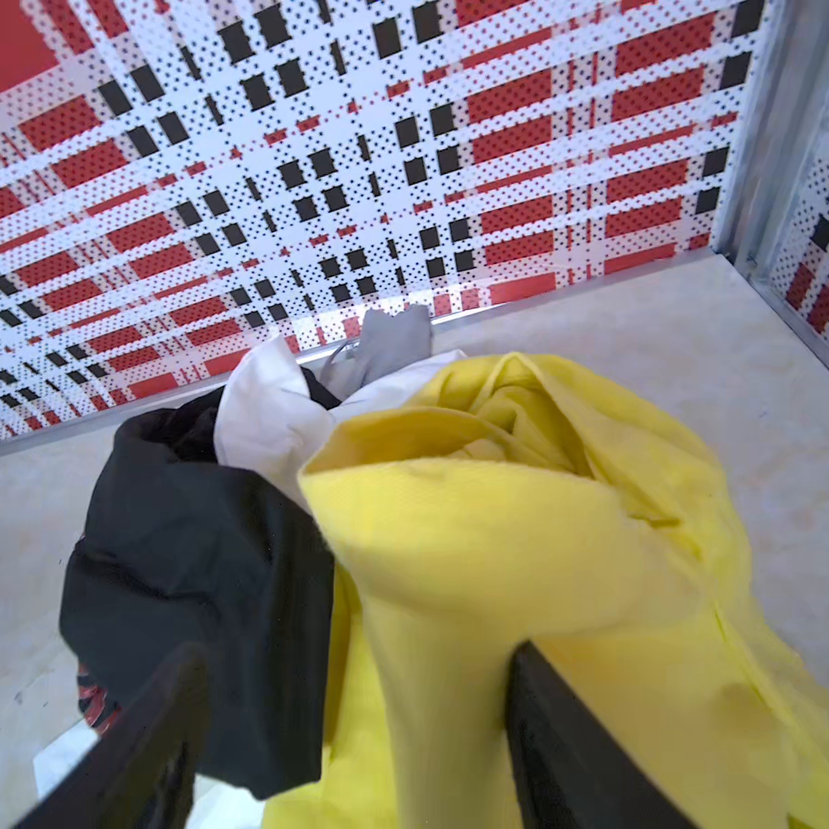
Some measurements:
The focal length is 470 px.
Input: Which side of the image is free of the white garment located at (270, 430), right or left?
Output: right
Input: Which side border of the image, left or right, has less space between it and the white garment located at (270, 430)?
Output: left
